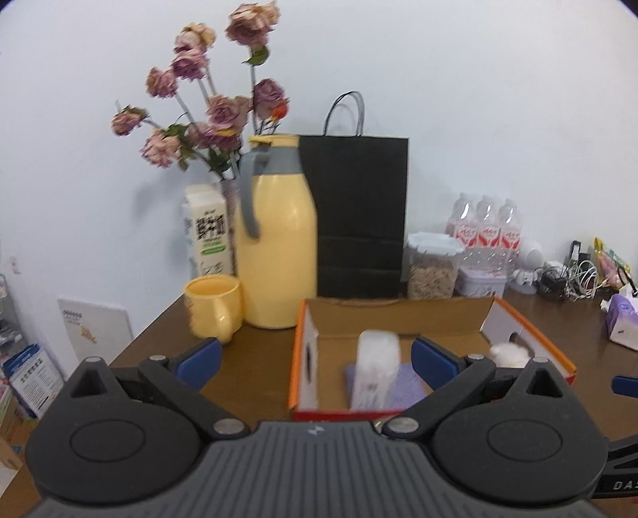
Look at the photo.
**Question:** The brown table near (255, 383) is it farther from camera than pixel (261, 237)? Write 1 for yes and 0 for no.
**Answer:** 0

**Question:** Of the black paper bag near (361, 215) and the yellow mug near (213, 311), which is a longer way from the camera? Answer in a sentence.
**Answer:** The more distant is the black paper bag.

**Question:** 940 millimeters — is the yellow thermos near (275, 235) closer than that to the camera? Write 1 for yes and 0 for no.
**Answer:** 1

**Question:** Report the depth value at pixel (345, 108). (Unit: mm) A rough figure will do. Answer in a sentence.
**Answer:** The camera is 601 millimeters from pixel (345, 108).

